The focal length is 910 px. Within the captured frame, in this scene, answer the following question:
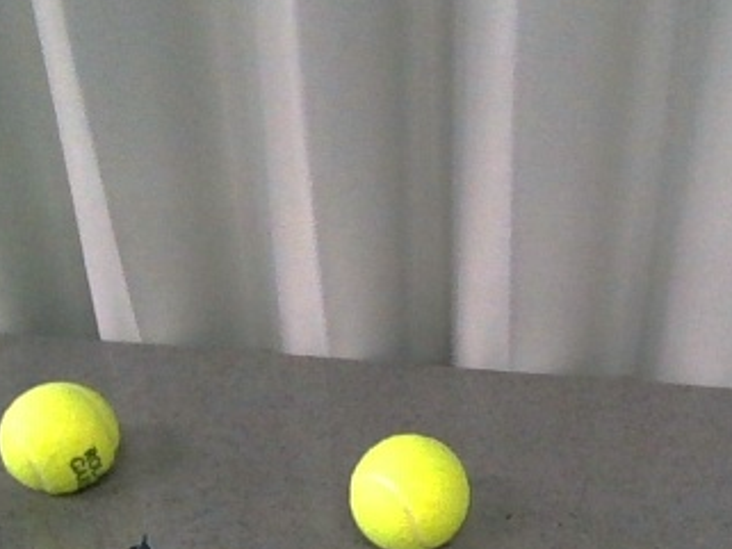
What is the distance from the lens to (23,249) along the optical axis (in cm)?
78.7

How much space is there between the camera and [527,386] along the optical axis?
692 mm

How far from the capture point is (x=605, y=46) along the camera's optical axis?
607 millimetres

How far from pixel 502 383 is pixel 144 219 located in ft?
0.995

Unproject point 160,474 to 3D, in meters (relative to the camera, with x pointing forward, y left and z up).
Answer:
(0.606, 0.135, -0.134)

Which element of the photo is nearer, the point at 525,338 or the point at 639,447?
the point at 639,447

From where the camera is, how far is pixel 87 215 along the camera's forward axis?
0.718 meters

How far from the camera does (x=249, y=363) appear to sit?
744mm

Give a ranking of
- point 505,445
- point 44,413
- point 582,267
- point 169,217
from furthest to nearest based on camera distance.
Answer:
point 169,217, point 582,267, point 505,445, point 44,413

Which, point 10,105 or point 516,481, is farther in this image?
point 10,105

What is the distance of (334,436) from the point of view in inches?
25.11

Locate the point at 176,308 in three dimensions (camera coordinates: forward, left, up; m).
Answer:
(0.767, 0.154, -0.030)

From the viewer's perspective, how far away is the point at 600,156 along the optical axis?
2.103ft

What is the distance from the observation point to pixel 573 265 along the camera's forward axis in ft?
2.218

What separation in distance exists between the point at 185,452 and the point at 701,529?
34.4cm

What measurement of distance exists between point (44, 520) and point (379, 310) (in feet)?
0.970

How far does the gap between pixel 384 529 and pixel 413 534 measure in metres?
0.017

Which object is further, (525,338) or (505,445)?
(525,338)

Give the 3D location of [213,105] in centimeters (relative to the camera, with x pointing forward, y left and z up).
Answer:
(69.6, 11.0, 12.2)

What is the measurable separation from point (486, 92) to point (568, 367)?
23.3cm

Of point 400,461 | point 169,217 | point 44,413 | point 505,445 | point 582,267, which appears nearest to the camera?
point 400,461

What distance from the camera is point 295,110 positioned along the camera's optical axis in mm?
651

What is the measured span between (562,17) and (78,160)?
1.175ft
